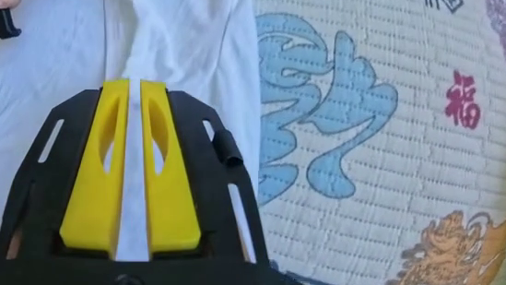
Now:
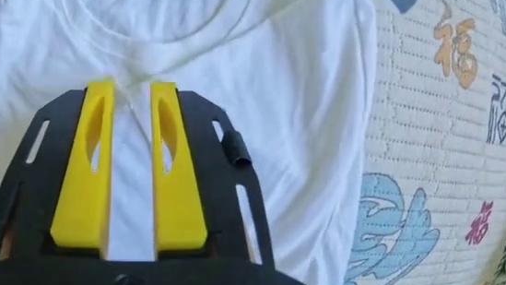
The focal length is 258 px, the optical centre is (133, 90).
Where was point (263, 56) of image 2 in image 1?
out of view
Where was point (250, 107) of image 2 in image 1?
out of view
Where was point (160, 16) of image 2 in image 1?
out of view
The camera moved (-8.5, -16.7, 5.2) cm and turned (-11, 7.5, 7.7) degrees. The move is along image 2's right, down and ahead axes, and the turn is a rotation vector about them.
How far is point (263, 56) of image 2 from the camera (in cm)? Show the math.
Same point in image 1: out of view, so can't triangulate
Depth by eye ≈ 15.9 cm
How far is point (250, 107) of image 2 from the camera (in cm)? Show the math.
Same point in image 1: out of view, so can't triangulate
Depth by eye ≈ 16.1 cm
